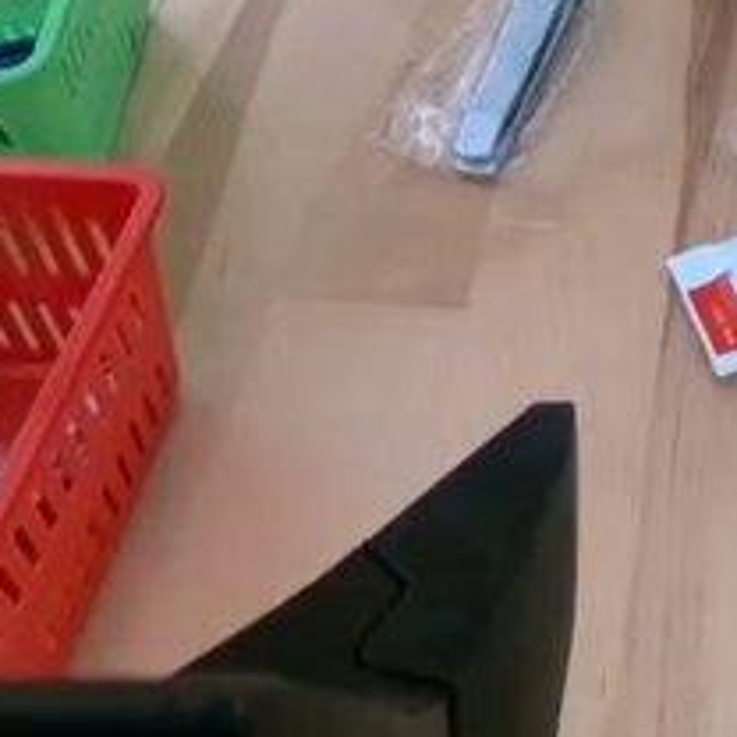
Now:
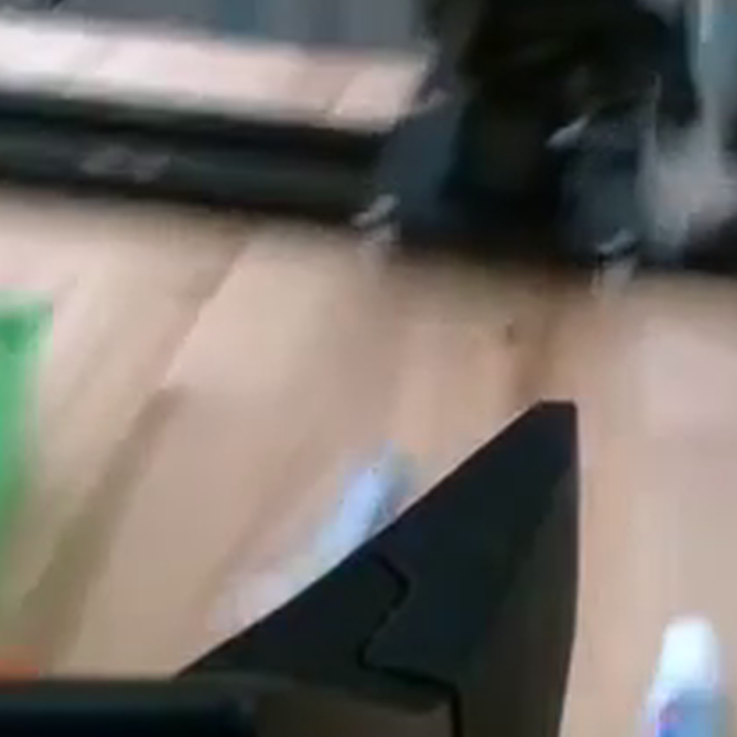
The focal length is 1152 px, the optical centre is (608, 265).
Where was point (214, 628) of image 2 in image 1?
[377, 150]
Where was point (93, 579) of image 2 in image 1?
[240, 109]
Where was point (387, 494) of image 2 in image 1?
[560, 0]
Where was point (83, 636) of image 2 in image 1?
[234, 163]
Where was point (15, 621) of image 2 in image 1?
[161, 153]
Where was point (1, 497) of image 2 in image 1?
[126, 23]
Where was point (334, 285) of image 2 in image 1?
out of view
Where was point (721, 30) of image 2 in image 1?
out of view
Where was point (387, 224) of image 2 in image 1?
out of view
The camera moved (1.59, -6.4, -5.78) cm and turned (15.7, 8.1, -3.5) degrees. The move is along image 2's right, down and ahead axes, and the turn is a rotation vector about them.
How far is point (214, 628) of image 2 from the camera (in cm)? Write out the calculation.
In image 1: (377, 150)
Lens distortion: small
Without the rotation = (377, 150) rotated by (-15.7, -8.1, 3.5) degrees = (196, 450)
Parallax in y = 450 - 628 = -178 px
Pixels from centre = 450 - 265 = 185 px
Depth = (focal length * move down - pixels from centre * move ahead) / parallax = (1152 * (-6.4) - 185 * (-5.78)) / (-178) = (-7372.8 - (-1069.3)) / (-178) = -6303.5 / (-178) = 35.4 cm
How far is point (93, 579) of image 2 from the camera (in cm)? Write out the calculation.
In image 1: (240, 109)
Lens distortion: small
Without the rotation = (240, 109) rotated by (-15.7, -8.1, 3.5) degrees = (52, 398)
Parallax in y = 398 - 579 = -181 px
Pixels from centre = 398 - 265 = 133 px
Depth = (focal length * move down - pixels from centre * move ahead) / parallax = (1152 * (-6.4) - 133 * (-5.78)) / (-181) = (-7372.8 - (-768.74)) / (-181) = -6604.06 / (-181) = 36.5 cm
